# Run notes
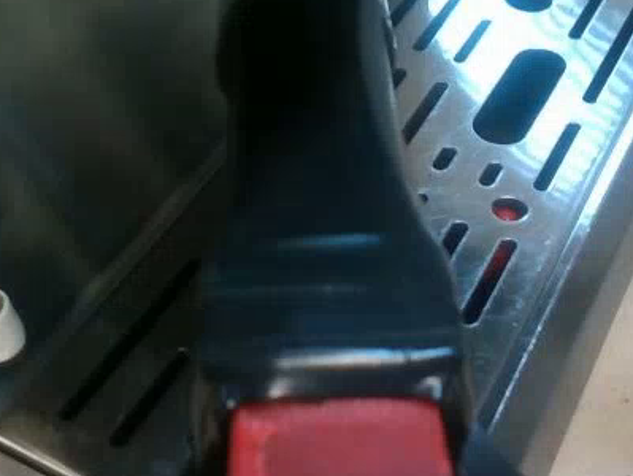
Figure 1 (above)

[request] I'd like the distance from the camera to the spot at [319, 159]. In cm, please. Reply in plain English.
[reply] The spot at [319, 159] sits 10.9cm from the camera.
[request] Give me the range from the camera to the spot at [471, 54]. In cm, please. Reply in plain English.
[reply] The distance from the camera to the spot at [471, 54] is 35.7cm.
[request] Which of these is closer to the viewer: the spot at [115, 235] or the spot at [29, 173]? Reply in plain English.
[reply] Of the spot at [115, 235] and the spot at [29, 173], the one in front from the camera's view is the spot at [29, 173].
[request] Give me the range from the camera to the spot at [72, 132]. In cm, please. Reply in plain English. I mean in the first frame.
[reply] From the lens, the spot at [72, 132] is about 24.6cm away.
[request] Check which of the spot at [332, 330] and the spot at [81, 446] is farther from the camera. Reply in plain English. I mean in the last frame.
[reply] Measured from the camera, the farther of the spot at [332, 330] and the spot at [81, 446] is the spot at [81, 446].
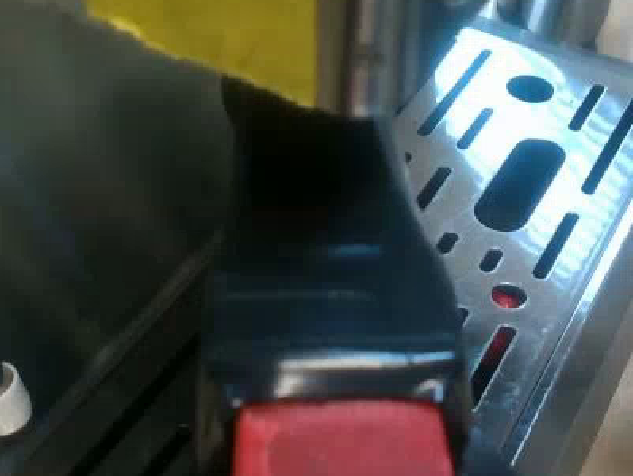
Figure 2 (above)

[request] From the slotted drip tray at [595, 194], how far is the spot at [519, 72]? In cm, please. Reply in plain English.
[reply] A straight line from the slotted drip tray at [595, 194] to the spot at [519, 72] would be 7.8cm long.
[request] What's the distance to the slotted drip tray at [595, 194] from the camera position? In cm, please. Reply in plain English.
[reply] From the lens, the slotted drip tray at [595, 194] is about 34.6cm away.
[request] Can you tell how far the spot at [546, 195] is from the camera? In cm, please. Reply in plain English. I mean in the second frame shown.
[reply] From where the picture was taken, the spot at [546, 195] is about 34.5cm away.
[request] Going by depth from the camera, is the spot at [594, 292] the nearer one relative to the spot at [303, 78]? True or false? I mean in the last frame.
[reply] False.
